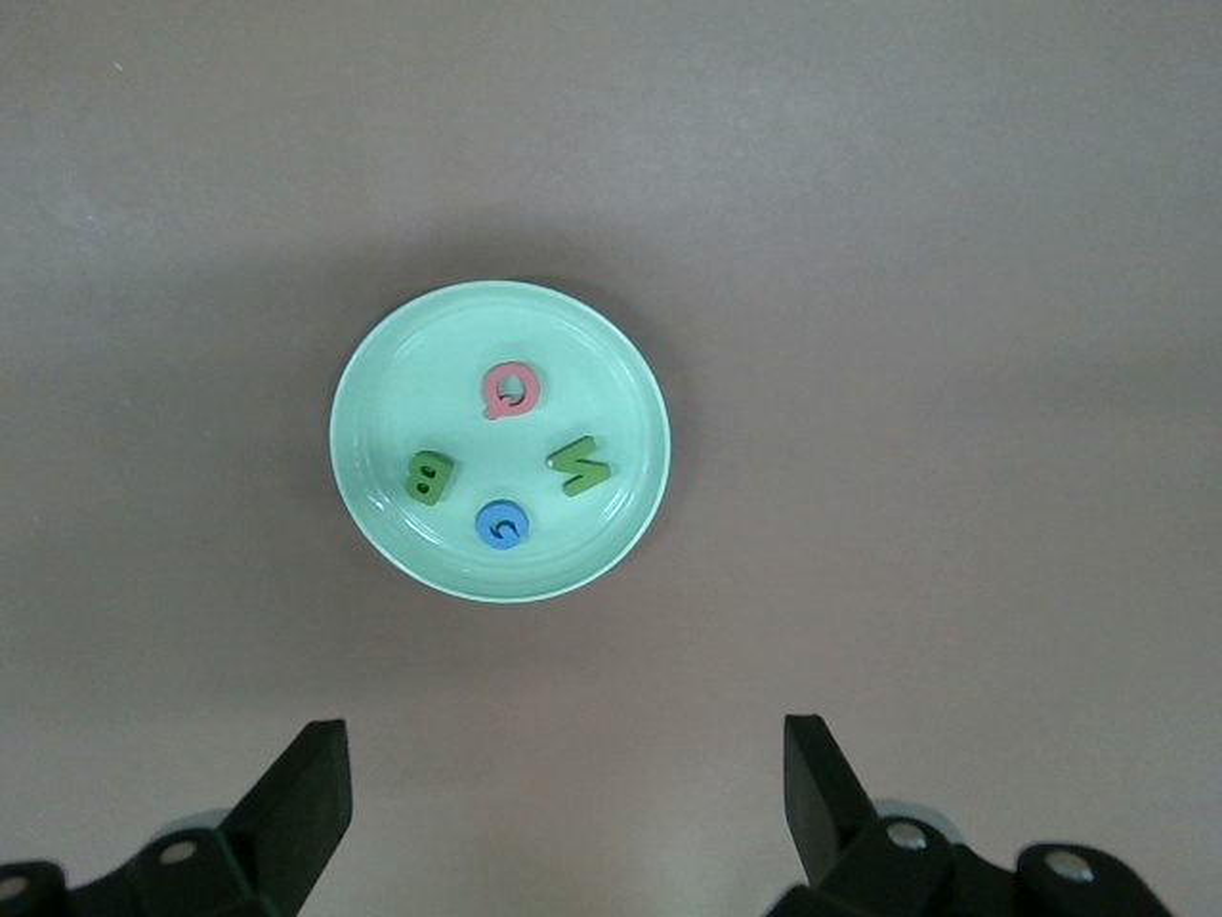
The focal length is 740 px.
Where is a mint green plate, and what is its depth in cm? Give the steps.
Pixel: (409, 400)
Opposite edges: (331, 441), (669, 441)
Size in the image = 669 - 331 = 338 px
Actual size ≈ 19.6 cm
Distance from the camera = focal length * actual size / size in the image = 740 * 19.6 / 338 = 42.9 cm
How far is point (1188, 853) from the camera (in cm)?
58.6
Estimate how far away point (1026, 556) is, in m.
0.495
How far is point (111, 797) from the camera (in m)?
0.536
